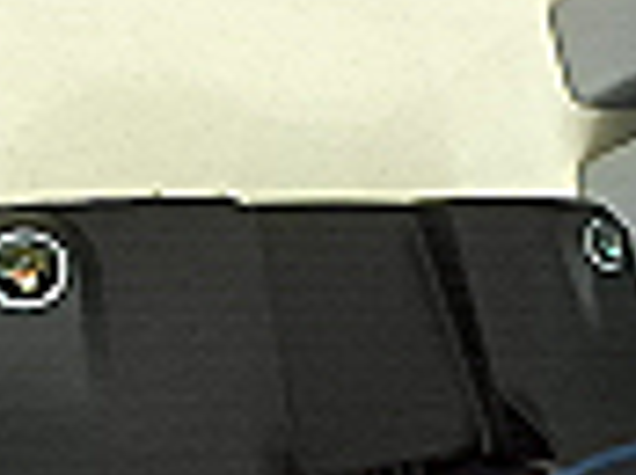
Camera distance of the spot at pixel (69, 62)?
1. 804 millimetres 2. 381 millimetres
1. 804 millimetres
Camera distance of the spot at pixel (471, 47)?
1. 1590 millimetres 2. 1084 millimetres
2. 1084 millimetres
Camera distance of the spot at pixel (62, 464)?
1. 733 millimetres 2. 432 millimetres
2. 432 millimetres
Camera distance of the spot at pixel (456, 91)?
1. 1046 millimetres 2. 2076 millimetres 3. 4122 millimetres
1. 1046 millimetres
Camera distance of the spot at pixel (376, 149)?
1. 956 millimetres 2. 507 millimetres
1. 956 millimetres
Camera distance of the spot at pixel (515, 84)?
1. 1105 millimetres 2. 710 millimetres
1. 1105 millimetres
